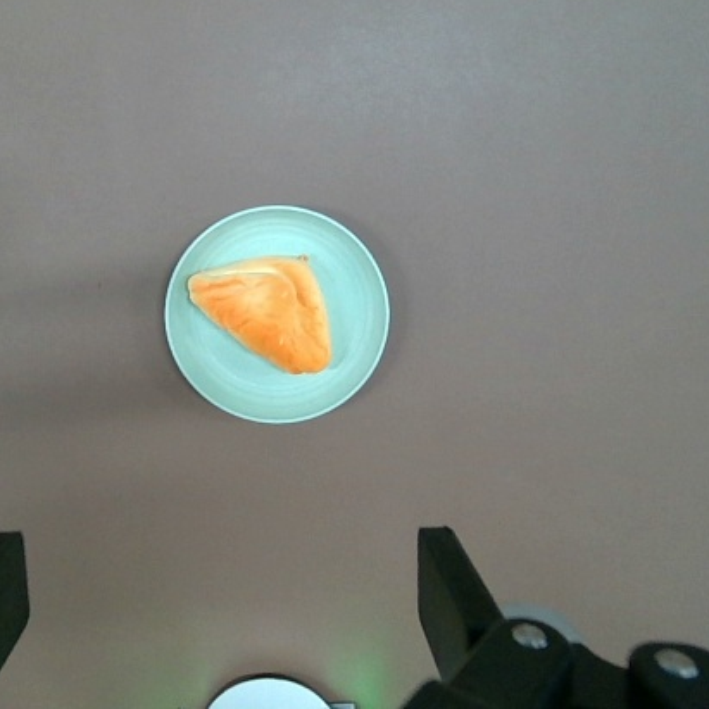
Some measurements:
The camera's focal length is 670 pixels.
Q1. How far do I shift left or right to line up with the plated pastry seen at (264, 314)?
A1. 0.3 cm right.

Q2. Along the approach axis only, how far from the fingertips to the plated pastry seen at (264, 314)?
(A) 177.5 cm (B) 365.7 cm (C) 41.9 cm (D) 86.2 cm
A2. C

